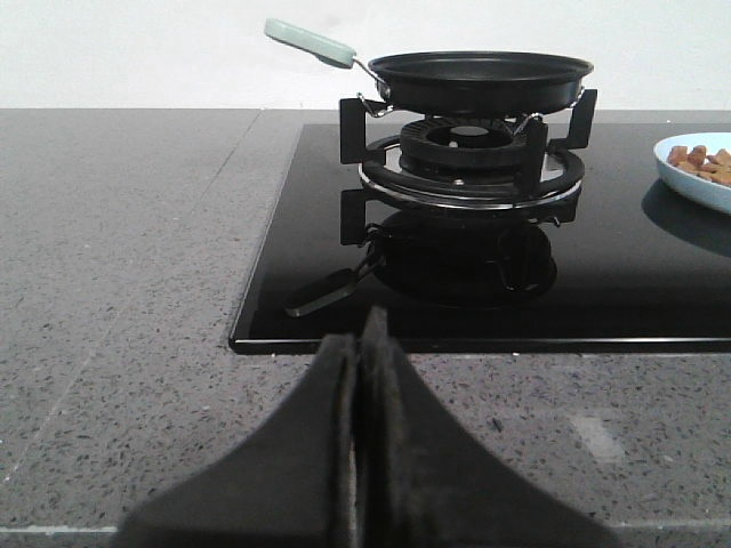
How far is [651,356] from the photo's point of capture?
24.7cm

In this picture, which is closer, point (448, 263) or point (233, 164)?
point (448, 263)

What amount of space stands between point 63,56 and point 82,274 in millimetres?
475

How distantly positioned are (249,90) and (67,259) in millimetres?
420

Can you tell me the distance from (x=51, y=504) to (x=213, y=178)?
0.320 metres

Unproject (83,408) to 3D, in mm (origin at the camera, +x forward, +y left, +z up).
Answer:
(216, 108, -61)

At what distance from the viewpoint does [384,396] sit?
9.3 cm

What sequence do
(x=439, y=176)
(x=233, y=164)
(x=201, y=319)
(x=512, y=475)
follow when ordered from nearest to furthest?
(x=512, y=475), (x=201, y=319), (x=439, y=176), (x=233, y=164)

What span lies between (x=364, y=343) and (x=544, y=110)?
0.975 feet

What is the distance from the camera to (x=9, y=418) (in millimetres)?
211

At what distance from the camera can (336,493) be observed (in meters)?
0.065

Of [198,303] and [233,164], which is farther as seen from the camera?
[233,164]

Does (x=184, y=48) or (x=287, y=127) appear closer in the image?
(x=287, y=127)

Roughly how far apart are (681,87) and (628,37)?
10.0cm

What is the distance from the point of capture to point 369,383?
0.108 m

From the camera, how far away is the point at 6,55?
66.6 centimetres

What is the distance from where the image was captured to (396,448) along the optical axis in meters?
0.077

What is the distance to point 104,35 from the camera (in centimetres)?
66.1

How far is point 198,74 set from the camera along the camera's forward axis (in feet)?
2.248

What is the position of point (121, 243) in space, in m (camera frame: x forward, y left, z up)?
(0.350, 0.152, 0.003)

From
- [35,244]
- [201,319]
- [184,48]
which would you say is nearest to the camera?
[201,319]

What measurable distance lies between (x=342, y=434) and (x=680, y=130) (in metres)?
0.631

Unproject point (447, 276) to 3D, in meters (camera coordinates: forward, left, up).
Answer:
(0.305, -0.044, -0.015)
